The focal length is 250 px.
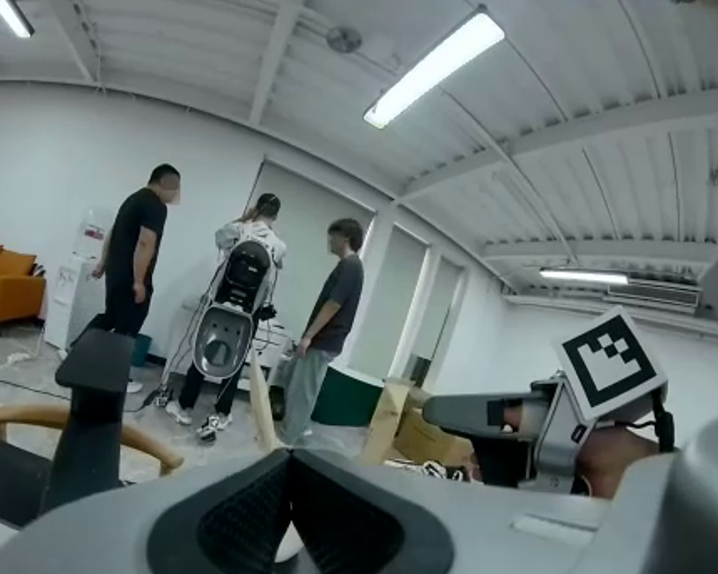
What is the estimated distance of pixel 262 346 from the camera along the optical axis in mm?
2078

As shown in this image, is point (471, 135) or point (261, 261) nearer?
point (261, 261)

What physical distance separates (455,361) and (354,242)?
3144 mm

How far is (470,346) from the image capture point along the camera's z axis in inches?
169.96

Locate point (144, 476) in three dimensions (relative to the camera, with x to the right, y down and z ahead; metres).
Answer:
(-0.978, 0.900, 0.697)

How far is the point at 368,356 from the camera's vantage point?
3.428 m

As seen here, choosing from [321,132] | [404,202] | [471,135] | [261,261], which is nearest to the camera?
[261,261]

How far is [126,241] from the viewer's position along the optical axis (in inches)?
45.06

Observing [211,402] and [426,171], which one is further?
[426,171]

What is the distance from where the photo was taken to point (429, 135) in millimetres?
2366

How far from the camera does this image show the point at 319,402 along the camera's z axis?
89.66 inches

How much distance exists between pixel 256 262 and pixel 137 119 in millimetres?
2435

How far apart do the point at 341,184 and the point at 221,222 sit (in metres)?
1.564

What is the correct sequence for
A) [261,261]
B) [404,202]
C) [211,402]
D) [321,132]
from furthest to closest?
1. [404,202]
2. [321,132]
3. [211,402]
4. [261,261]

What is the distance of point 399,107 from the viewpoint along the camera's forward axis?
5.636 feet

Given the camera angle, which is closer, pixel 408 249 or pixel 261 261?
pixel 261 261

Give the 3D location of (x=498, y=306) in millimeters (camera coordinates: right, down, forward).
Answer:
(2630, 296, 4712)

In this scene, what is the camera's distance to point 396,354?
366.9cm

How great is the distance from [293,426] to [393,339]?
2238mm

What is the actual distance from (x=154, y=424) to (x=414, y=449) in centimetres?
228.1

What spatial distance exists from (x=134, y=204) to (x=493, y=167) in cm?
282.5

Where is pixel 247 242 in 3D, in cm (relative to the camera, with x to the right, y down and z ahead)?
(-65.7, -28.7, 143.4)

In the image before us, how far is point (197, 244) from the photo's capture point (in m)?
2.260
